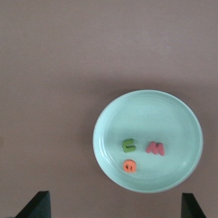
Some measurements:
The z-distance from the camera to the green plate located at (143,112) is 40.9 cm.
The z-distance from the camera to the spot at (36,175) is 47.9 cm.
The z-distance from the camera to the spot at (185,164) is 40.5 cm.
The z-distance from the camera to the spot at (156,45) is 38.5 cm.
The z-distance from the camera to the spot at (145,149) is 42.3 cm.
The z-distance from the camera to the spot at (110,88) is 41.4 cm.
